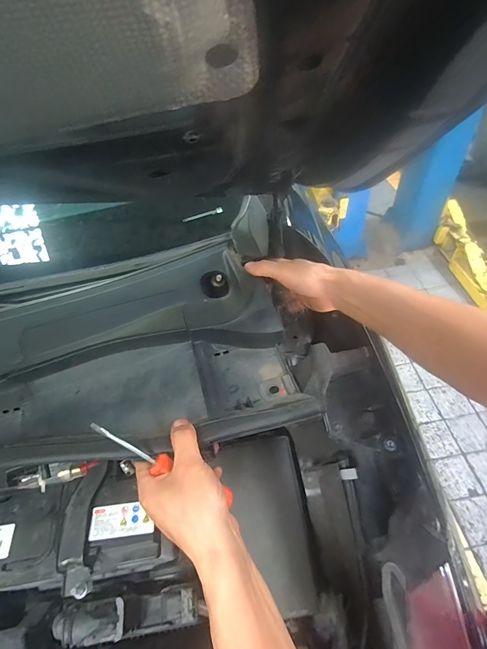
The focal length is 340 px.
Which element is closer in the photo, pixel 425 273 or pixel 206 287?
pixel 206 287

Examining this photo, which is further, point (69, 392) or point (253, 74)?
point (69, 392)

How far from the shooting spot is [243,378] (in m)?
0.496

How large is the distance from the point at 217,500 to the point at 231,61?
0.340 m

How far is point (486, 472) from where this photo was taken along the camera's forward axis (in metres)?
1.384

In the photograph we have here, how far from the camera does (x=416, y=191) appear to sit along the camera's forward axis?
80.09 inches

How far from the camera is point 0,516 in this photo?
493 millimetres

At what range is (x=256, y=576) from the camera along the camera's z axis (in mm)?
311

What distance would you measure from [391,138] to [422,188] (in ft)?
6.855

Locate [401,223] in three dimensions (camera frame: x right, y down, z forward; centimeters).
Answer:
(100.5, -64.3, 214.9)

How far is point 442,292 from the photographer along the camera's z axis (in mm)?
2045

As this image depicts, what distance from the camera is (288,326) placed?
65.5cm

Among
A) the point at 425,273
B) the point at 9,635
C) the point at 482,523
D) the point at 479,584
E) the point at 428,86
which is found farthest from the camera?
the point at 425,273

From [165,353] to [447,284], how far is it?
2041 millimetres

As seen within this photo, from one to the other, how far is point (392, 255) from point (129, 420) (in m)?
2.087

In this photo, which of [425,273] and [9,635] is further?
[425,273]

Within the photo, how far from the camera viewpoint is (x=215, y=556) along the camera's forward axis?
29.0 cm

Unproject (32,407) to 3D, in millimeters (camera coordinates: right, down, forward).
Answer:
(-296, 116, 475)

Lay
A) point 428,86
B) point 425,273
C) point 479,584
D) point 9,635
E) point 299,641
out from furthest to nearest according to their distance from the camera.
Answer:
1. point 425,273
2. point 479,584
3. point 299,641
4. point 9,635
5. point 428,86

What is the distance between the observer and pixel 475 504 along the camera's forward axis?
130.1 centimetres

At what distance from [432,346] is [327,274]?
0.511 ft

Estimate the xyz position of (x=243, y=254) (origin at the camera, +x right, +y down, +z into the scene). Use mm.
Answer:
(0, -113, 549)
